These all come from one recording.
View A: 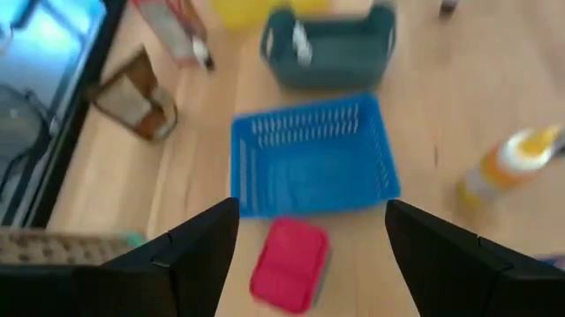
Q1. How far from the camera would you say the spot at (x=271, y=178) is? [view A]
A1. Around 13 in.

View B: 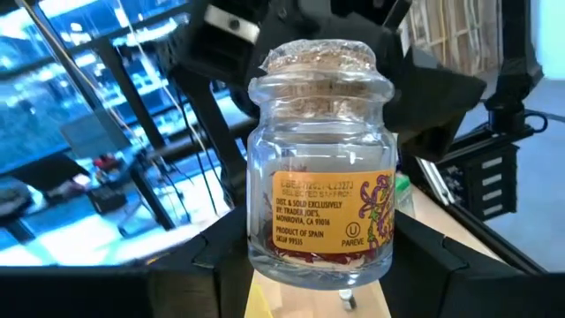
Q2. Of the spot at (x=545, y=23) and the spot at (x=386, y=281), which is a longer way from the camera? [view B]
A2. The spot at (x=545, y=23) is further.

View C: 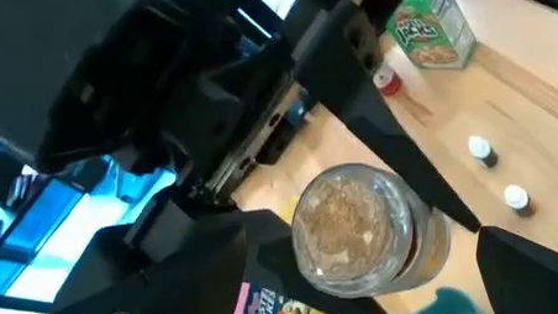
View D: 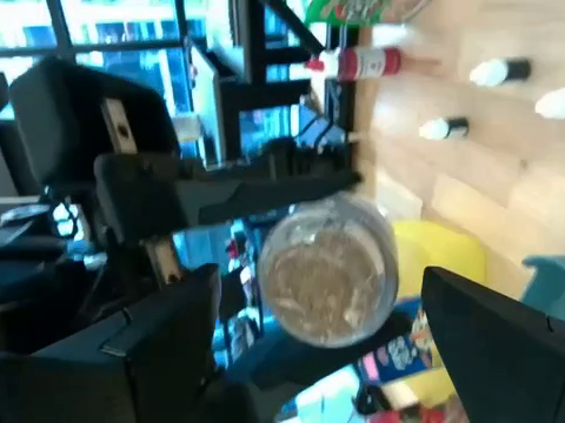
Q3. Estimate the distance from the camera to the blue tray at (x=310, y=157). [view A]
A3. The camera is 13 in from the blue tray at (x=310, y=157).

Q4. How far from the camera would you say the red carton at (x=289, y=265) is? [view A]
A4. 8 in.

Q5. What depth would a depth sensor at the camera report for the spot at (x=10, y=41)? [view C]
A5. 4 in from the camera.

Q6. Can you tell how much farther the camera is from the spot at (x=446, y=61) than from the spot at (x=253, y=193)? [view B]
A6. Something like 131 in.

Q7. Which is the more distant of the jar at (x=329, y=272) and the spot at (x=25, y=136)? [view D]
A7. That's the spot at (x=25, y=136).

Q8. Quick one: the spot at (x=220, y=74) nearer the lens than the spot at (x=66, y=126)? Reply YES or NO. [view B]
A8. YES

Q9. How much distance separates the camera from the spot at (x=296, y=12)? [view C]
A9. Maybe 6 in.

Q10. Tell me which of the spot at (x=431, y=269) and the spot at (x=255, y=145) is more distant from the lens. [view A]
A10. The spot at (x=255, y=145) is deeper.

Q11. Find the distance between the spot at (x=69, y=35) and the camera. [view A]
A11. Approximately 83 in.

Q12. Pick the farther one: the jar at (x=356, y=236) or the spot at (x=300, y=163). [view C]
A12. the spot at (x=300, y=163)

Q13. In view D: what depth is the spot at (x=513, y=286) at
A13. The depth is 14 in.

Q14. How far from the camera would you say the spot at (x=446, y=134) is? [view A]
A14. Looks like 12 in.

